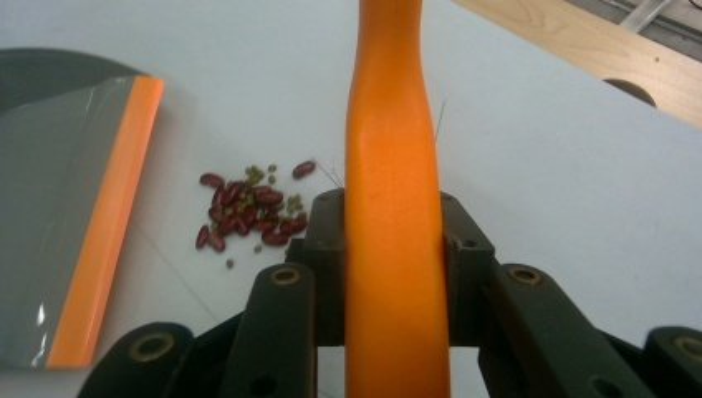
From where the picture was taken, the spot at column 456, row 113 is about 25.2 centimeters away.
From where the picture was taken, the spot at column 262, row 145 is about 24.0 centimeters away.
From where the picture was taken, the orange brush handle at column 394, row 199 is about 8.5 centimeters away.
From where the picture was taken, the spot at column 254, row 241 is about 20.9 centimeters away.
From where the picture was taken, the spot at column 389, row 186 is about 8.6 centimeters away.
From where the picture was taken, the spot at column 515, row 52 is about 27.9 centimeters away.
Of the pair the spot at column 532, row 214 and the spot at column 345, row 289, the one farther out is the spot at column 532, row 214.
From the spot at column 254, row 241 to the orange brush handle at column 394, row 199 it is 14.3 centimeters.
